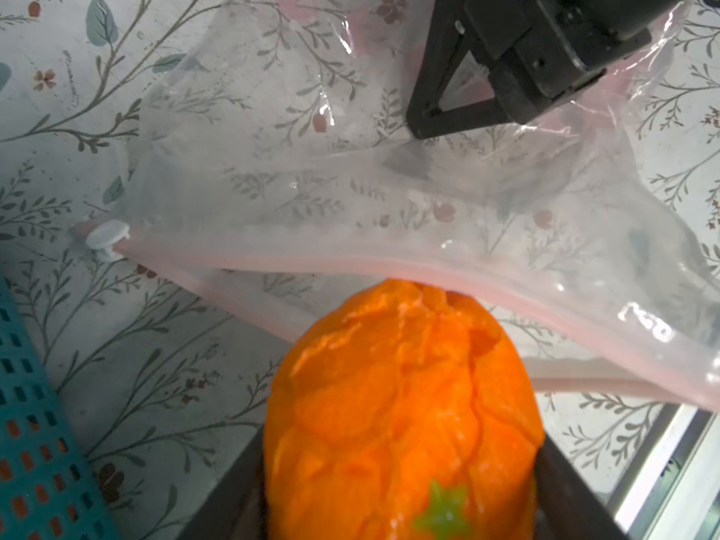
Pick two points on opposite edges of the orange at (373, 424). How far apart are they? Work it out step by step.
Real span ≈ 5.3 cm
Edge pixels: (265, 424), (541, 424)
Span in pixels = 541 - 265 = 276 px
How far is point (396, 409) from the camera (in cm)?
7.1
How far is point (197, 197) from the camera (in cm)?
19.7
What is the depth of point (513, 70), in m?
0.131
